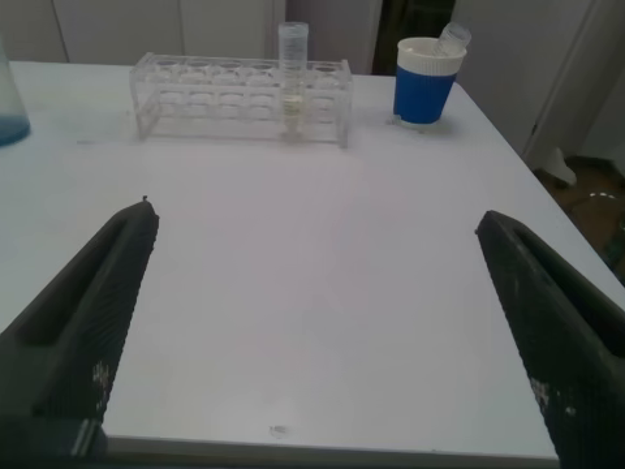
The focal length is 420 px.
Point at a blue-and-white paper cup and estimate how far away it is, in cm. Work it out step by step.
Position in the image: (425, 76)
Edge pixels: (426, 122), (432, 38)
Span in pixels = √((432 - 426)² + (122 - 38)²) = 84 px
Actual span ≈ 9.9 cm
Distance from the camera = focal length × actual span / span in pixels = 420 × 9.9 / 84 = 49.5 cm
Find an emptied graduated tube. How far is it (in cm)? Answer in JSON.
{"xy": [292, 30], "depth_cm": 42.4}
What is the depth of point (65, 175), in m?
0.421
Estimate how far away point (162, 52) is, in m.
1.354
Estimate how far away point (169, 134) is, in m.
0.493
